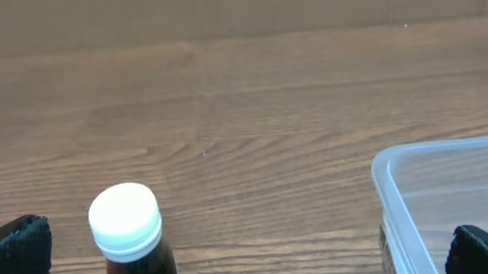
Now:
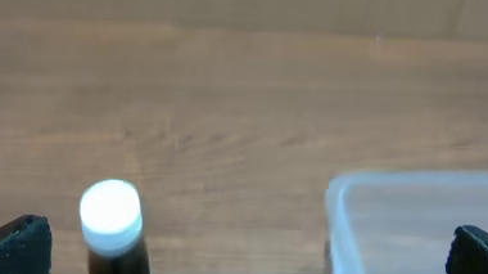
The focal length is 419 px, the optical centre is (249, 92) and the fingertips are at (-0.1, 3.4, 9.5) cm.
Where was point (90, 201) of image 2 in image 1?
[100, 205]
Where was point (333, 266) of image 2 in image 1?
[392, 255]
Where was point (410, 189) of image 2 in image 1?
[470, 154]
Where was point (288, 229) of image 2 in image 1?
[336, 225]
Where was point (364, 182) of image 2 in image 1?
[412, 151]
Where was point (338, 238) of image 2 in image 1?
[393, 221]
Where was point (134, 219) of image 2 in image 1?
[151, 220]
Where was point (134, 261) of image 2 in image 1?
[156, 266]
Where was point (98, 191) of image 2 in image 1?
[109, 194]
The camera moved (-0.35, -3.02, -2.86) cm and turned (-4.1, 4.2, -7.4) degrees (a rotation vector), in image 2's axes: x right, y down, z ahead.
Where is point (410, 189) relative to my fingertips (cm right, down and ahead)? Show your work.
Same point in image 1: (470, 154)
Lens distortion: small
With the camera's turn undone = (470, 154) rotated by (4.1, -4.2, 7.4) degrees = (423, 147)
Parallax in y = 147 - 189 = -42 px
Pixels from centre = 147 - 92 = 55 px
Depth = (focal length * move down - pixels from centre * move ahead) / parallax = (419 * (-3.02) - 55 * (-2.86)) / (-42) = (-1265.38 - (-157.3)) / (-42) = -1108.08 / (-42) = 26.4 cm
Right of the camera = (x - centre x) * depth / focal length = (410 - 249) * 26.4 / 419 = 10.1 cm
Down from the camera = (y - centre y) * depth / focal length = (189 - 92) * 26.4 / 419 = 6.1 cm
From the fingertips = (right, down, depth) - fingertips = (10.1, 6.1, 26.4) - (-0.1, 3.4, 9.5) = (10.2, 2.7, 16.9) cm
Between the fingers? no
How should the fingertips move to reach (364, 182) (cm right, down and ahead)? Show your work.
Same point in image 1: (412, 151)
Lens distortion: small
With the camera's turn undone = (412, 151) rotated by (4.1, -4.2, 7.4) degrees = (370, 138)
Parallax in y = 138 - 182 = -44 px
Pixels from centre = 138 - 92 = 46 px
Depth = (focal length * move down - pixels from centre * move ahead) / parallax = (419 * (-3.02) - 46 * (-2.86)) / (-44) = (-1265.38 - (-131.56)) / (-44) = -1133.82 / (-44) = 25.8 cm
Right of the camera = (x - centre x) * depth / focal length = (364 - 249) * 25.8 / 419 = 7.1 cm
Down from the camera = (y - centre y) * depth / focal length = (182 - 92) * 25.8 / 419 = 5.5 cm
From the fingertips = (right, down, depth) - fingertips = (7.1, 5.5, 25.8) - (-0.1, 3.4, 9.5) = (7.2, 2.1, 16.3) cm
Between the fingers? no
